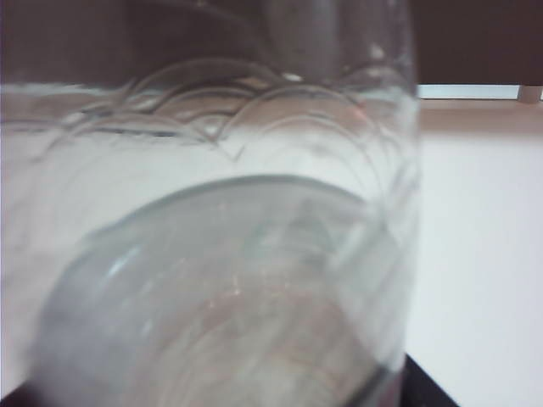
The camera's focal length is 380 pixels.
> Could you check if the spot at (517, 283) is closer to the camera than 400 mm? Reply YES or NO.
YES
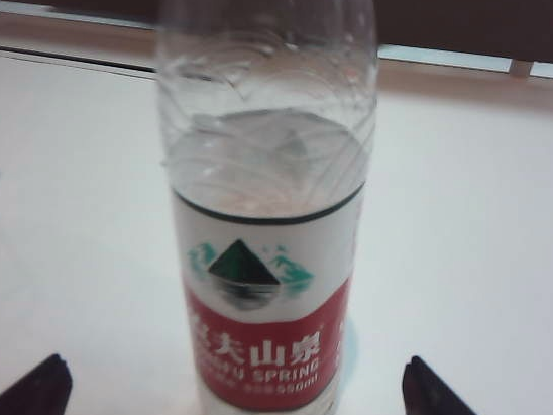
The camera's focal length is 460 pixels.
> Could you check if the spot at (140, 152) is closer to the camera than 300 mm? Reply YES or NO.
NO
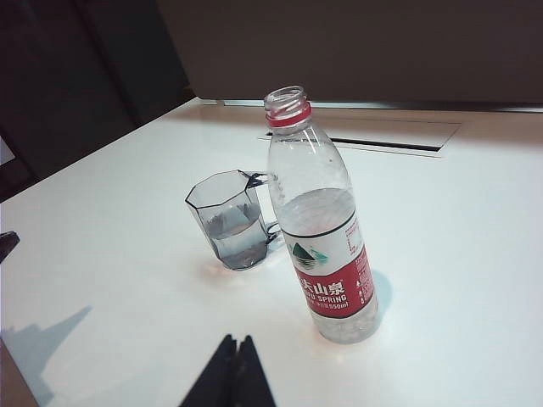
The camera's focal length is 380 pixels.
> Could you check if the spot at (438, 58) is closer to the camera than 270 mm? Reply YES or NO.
NO
